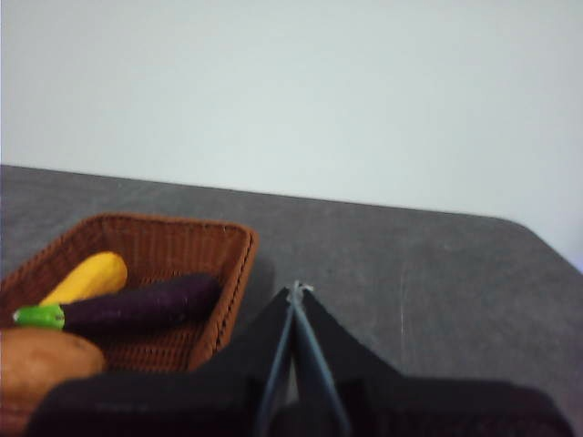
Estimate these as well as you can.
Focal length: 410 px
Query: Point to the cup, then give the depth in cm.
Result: Not in this picture
Query: Which lies at the greater depth: the point at <494, 263> or the big tan-brown potato?
Result: point at <494, 263>
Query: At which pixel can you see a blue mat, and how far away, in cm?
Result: No blue mat visible
